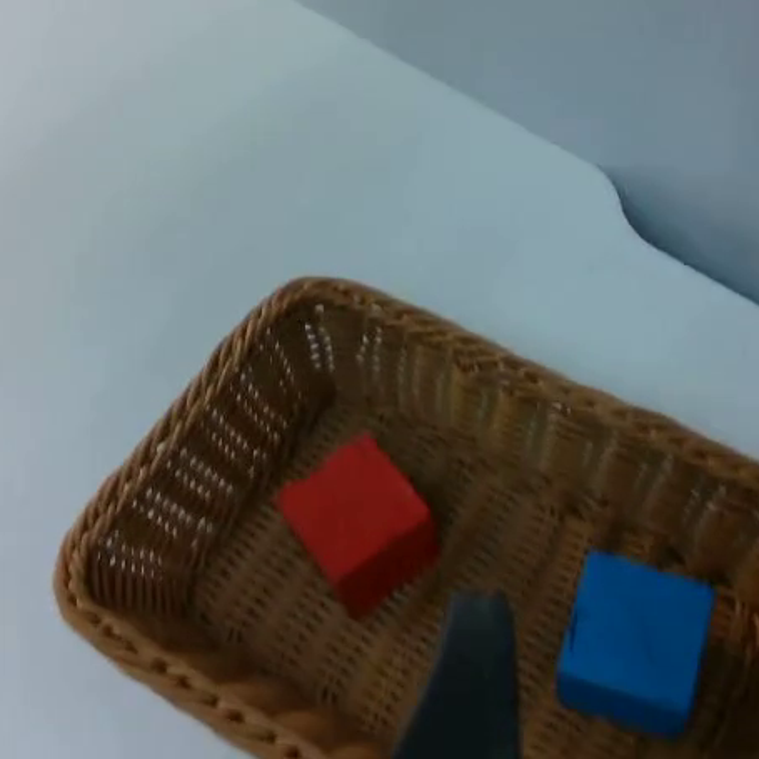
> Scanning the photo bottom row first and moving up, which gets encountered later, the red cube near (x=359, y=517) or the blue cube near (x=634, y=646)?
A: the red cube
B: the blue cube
A
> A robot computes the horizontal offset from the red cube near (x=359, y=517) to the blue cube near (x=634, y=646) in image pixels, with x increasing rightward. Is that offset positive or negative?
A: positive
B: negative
A
